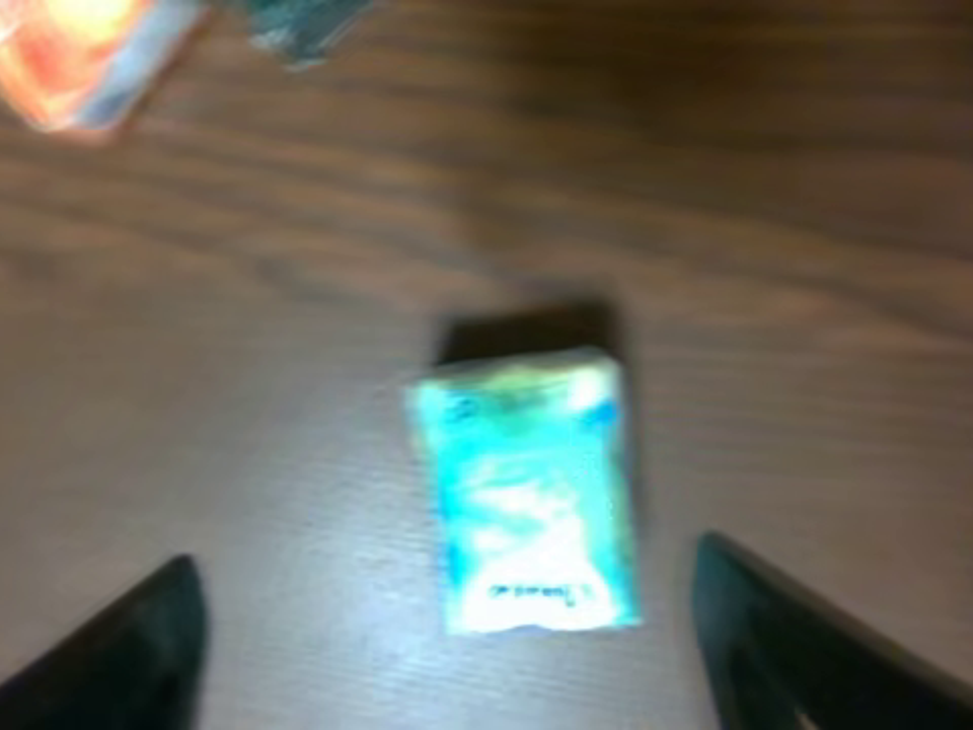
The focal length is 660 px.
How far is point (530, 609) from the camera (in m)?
0.177
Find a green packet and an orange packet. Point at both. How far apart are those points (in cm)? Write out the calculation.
Green packet: pixel (515, 416), depth ≈ 16.7 cm
Orange packet: pixel (69, 57), depth ≈ 16.8 cm
Offset across the image ≈ 14.7 cm
Depth offset = 16.8 − 16.7 = 0.1 cm
Straight-line distance = √(offset across the image² + depth offset²) = √(14.7² + 0.1²) = 14.7 cm
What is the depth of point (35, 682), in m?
0.063
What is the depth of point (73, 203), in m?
0.204
